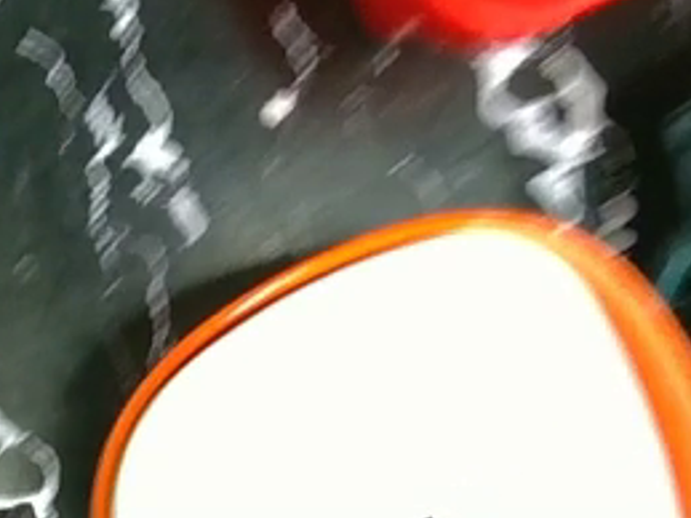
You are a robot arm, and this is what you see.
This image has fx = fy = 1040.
Input: Could you estimate how far point (150, 180) is from the camera?
[A] 24.2 cm [B] 42.7 cm
Output: [A]
Input: Based on this photo, what's the distance between point (494, 388) and point (150, 180)?
[A] 9.9 cm [B] 5.6 cm
Output: [A]
Input: Looking from the camera, how much further away is point (97, 271) than point (169, 447)?
[A] 12.8 cm [B] 7.3 cm
Output: [B]
Input: Along the viewing direction, how far away is point (494, 388)?
[A] 29.8 cm [B] 18.8 cm [C] 11.9 cm
Output: [B]
Input: How far away from the viewer does point (321, 268) sit?
[A] 11.2 cm [B] 17.4 cm [C] 7.1 cm
Output: [B]
Input: i need the depth for point (190, 238)
[A] 12.0 cm [B] 49.5 cm [C] 24.4 cm [D] 5.9 cm
Output: [C]
